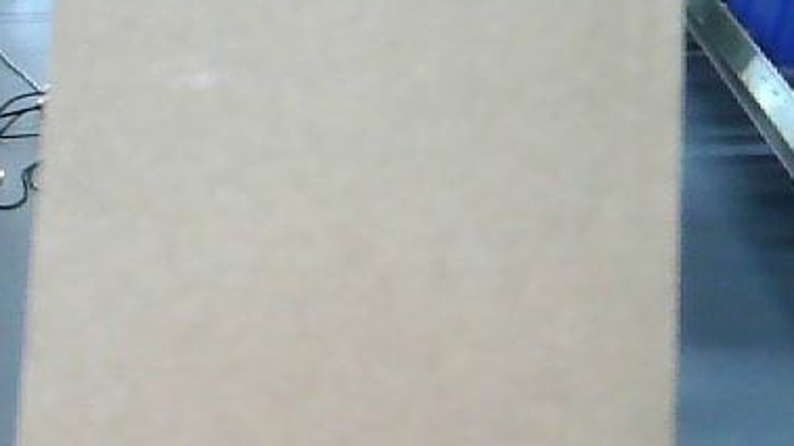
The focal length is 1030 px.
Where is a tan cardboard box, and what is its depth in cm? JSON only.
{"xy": [338, 380], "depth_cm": 7.7}
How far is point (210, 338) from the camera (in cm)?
7.7
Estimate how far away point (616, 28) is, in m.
0.078
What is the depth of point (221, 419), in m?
0.076
